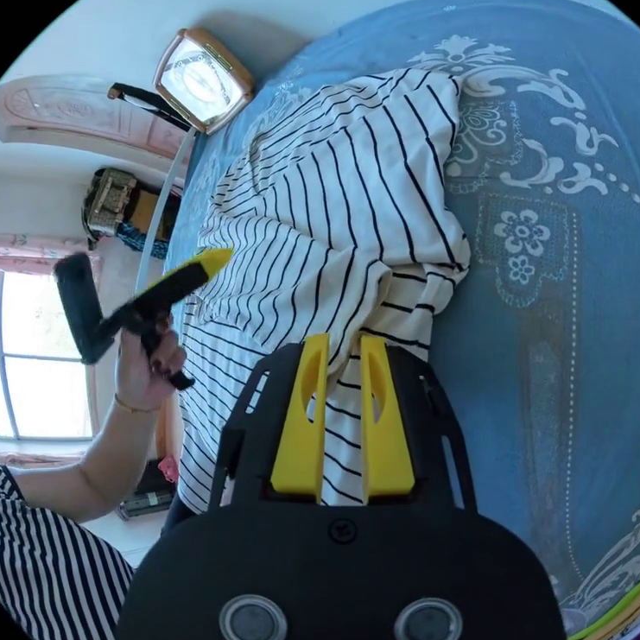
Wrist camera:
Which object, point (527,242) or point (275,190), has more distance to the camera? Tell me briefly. Point (275,190).
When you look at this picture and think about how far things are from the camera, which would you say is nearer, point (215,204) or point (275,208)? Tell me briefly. Point (275,208).
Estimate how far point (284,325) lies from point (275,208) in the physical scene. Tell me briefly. The distance is about 18.9 cm.
